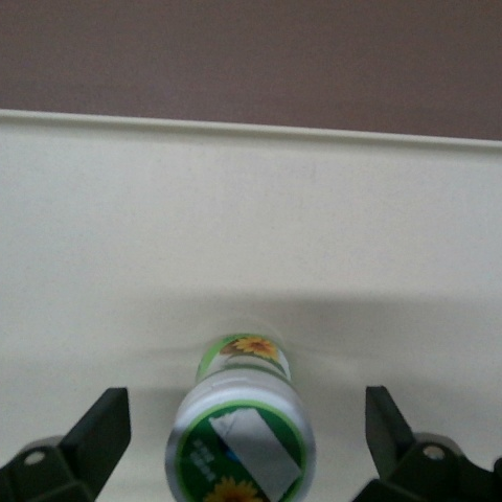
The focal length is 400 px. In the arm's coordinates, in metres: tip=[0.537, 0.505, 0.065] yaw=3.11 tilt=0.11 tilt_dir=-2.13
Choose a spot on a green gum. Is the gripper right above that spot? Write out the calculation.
Green gum: pixel (241, 429)
Going straight down, the gripper lands at: (249, 390)
Error right in the picture: about -0.003 m
Error up in the picture: about -0.008 m
Picture right, in the arm's axes = (cos(yaw), sin(yaw)) = (cos(3.11), sin(3.11)) = (-1.000, 0.032)
Picture up, in the arm's axes = (-sin(yaw), cos(yaw)) = (-0.032, -1.000)
Move = error right * picture right + error up * picture up = -0.003 * (-1.000, 0.032) + (-0.008) * (-0.032, -1.000) = (0.003, 0.008) m
New position = tip + move = (0.537, 0.505) + (0.003, 0.008) = (0.540, 0.513) m
Length of the move = sqrt(0.003^2 + 0.008^2) = 0.009 m
Lined up (within 0.02 m)? 0.009 < 0.02, so yes
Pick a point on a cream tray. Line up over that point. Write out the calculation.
Cream tray: pixel (93, 209)
Going straight down, the gripper lands at: (249, 390)
Error right in the picture: about -0.082 m
Error up in the picture: about 0.075 m
Picture right, in the arm's axes = (cos(yaw), sin(yaw)) = (cos(3.11), sin(3.11)) = (-1.000, 0.032)
Picture up, in the arm's axes = (-sin(yaw), cos(yaw)) = (-0.032, -1.000)
Move = error right * picture right + error up * picture up = -0.082 * (-1.000, 0.032) + 0.075 * (-0.032, -1.000) = (0.080, -0.078) m
New position = tip + move = (0.537, 0.505) + (0.080, -0.078) = (0.617, 0.427) m
Length of the move = sqrt(0.080^2 + (-0.078)^2) = 0.112 m
Lined up before moving (within 0.02 m)? 0.112 >= 0.02, so no
